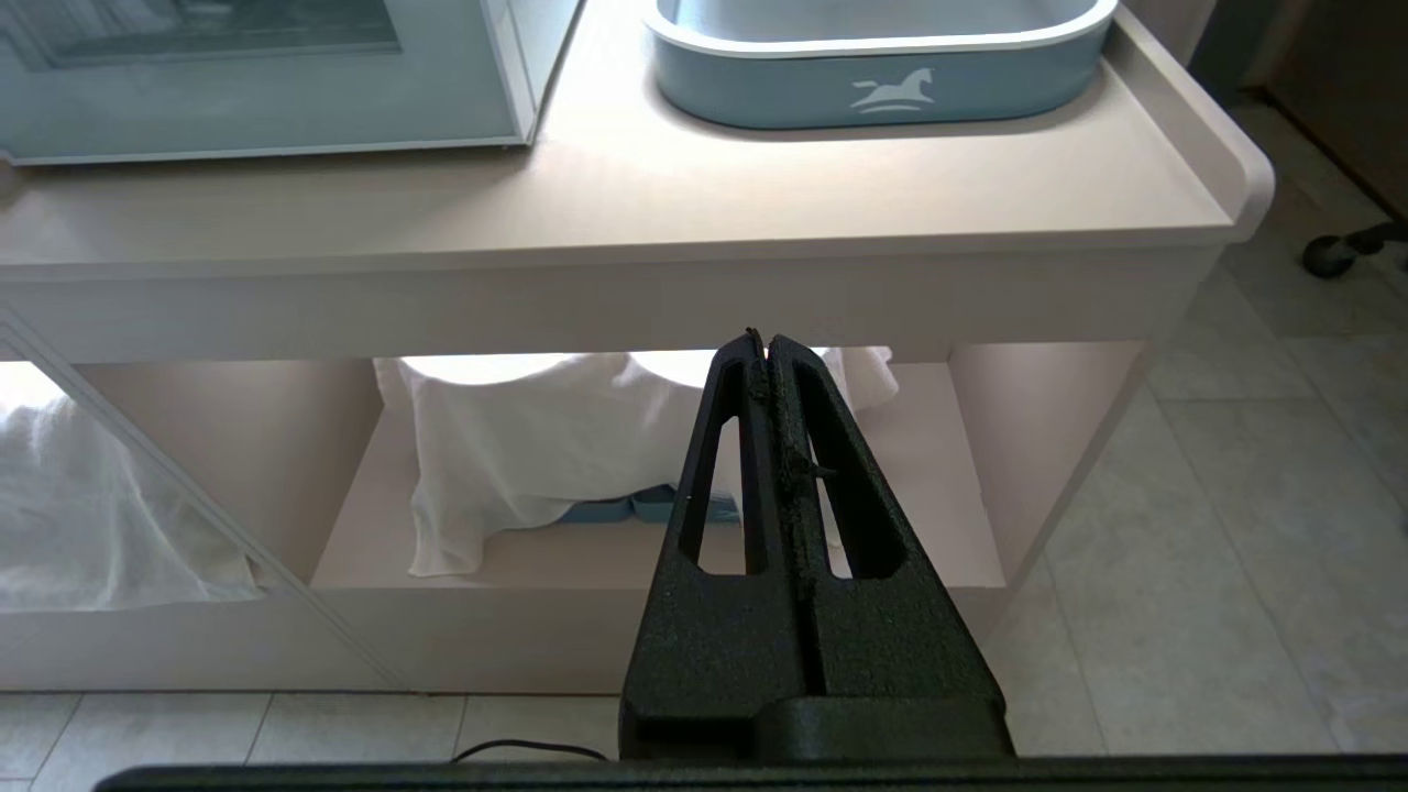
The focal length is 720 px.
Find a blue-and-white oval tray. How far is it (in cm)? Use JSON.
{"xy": [879, 76], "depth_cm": 48.1}
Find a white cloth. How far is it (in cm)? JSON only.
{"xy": [516, 439], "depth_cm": 76.3}
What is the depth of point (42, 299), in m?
0.493
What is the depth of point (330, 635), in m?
0.957
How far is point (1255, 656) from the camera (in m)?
1.128
